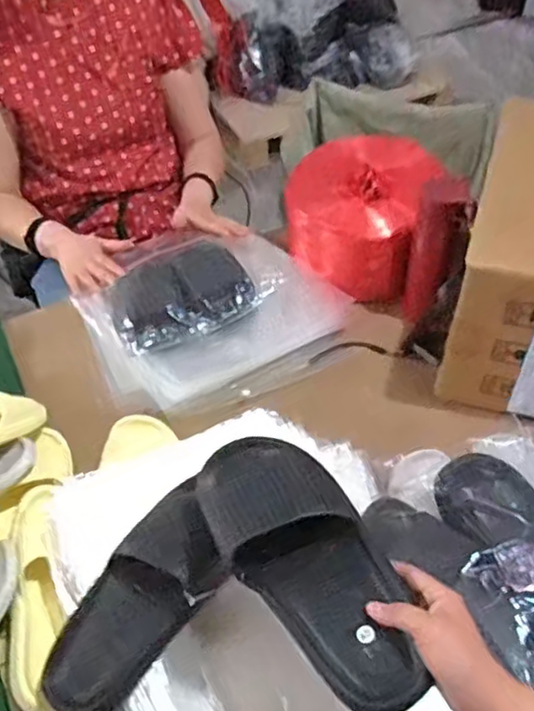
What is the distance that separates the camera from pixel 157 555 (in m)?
0.607

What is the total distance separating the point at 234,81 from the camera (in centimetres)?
232.5

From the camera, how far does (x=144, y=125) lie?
1.244 metres

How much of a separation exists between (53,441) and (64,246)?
385mm

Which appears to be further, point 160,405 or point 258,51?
point 258,51

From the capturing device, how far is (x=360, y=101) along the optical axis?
144.9cm

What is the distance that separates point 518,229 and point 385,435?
330mm

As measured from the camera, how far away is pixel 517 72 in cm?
248.6

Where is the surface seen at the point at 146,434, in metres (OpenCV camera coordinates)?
(-0.156, 0.109, 0.867)

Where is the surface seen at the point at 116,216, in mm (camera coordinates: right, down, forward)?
(-265, -235, 1262)

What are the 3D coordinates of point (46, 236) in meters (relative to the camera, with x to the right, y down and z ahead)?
(-0.358, -0.182, 1.157)

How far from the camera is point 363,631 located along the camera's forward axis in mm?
477

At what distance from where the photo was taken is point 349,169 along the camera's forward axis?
108.4 cm

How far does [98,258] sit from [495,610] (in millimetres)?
797

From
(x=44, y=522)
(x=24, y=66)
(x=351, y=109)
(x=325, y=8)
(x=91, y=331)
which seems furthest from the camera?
(x=325, y=8)

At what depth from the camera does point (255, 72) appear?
232.4 centimetres

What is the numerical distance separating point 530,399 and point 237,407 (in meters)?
0.391

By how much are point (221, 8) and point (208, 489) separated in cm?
199.5

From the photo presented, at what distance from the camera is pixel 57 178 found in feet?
4.103

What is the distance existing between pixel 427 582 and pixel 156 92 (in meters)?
1.020

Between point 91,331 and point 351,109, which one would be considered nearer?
point 91,331

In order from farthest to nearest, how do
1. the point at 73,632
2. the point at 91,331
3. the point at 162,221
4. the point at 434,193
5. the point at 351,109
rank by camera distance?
the point at 351,109
the point at 162,221
the point at 91,331
the point at 434,193
the point at 73,632

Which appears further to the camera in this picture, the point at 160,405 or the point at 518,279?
the point at 160,405
